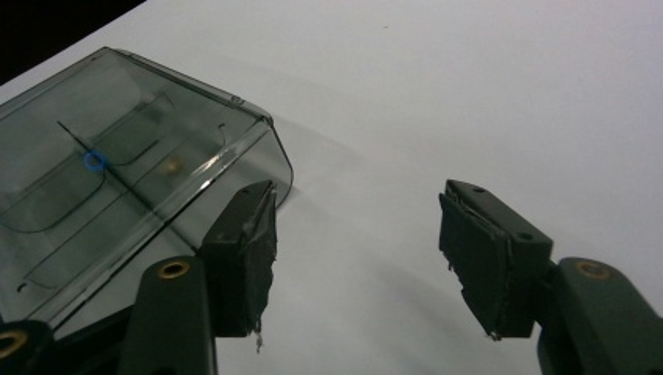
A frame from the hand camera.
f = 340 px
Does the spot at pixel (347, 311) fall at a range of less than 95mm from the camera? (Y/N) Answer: N
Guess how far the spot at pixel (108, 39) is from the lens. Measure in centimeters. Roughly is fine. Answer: 39cm
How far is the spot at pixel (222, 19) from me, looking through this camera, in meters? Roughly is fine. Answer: 0.35m
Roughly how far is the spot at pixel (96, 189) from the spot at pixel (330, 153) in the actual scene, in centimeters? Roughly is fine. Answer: 16cm
